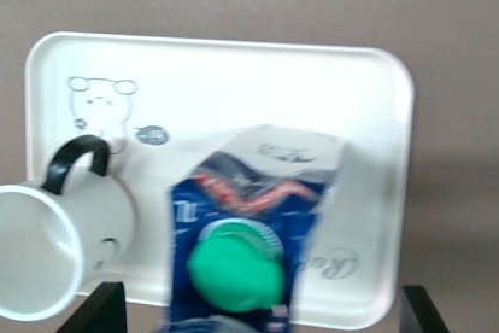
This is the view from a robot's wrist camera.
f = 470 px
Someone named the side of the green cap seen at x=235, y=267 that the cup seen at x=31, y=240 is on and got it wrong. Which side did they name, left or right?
right
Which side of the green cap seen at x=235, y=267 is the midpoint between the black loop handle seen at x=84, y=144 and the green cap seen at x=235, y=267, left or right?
left
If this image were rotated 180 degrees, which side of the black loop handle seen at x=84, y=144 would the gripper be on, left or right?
left
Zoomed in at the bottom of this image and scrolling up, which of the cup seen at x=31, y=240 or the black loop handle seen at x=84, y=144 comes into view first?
the cup
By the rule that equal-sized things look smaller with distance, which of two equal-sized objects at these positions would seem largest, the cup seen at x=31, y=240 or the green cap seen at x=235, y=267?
the green cap
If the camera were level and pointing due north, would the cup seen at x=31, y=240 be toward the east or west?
west
